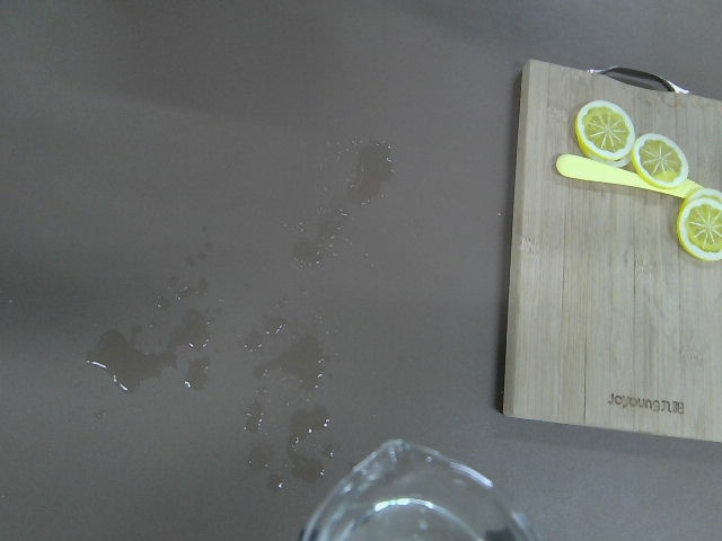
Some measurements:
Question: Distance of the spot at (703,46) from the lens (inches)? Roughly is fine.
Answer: 22

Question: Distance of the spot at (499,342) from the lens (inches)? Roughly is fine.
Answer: 18

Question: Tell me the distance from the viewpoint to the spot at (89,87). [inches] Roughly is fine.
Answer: 17

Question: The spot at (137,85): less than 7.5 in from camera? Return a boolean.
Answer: false

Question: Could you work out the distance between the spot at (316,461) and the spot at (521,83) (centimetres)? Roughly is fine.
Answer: 39

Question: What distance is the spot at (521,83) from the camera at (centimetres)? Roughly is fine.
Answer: 50

